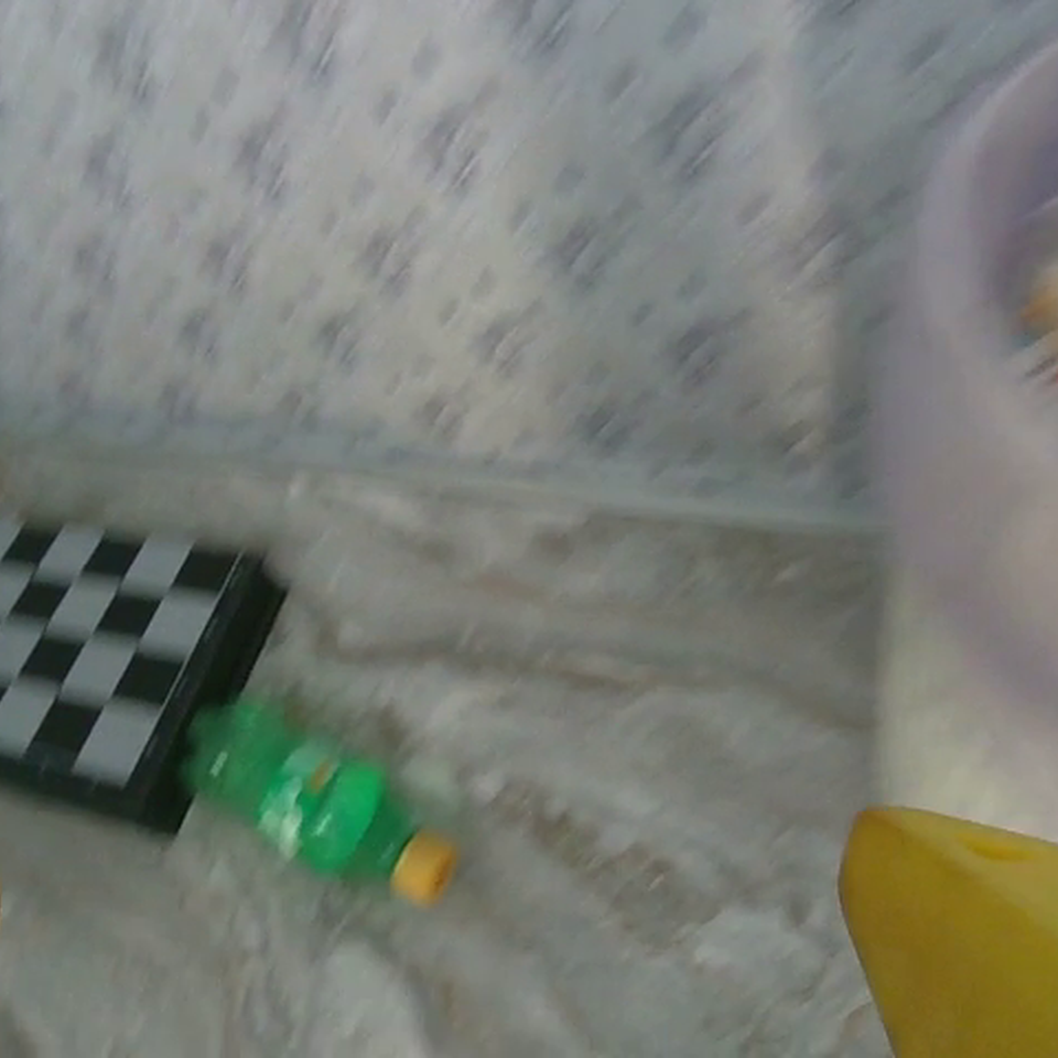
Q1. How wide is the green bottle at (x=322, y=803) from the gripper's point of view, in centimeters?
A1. Probably around 5.5 centimeters.

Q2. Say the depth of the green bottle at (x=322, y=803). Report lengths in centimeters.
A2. The depth is 42.0 centimeters.

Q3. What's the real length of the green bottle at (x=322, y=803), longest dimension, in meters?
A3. About 0.160 meters.

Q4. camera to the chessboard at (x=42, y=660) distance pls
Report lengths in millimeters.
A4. 554 millimeters.

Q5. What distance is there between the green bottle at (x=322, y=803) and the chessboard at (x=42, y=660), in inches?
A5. Roughly 9.5 inches.

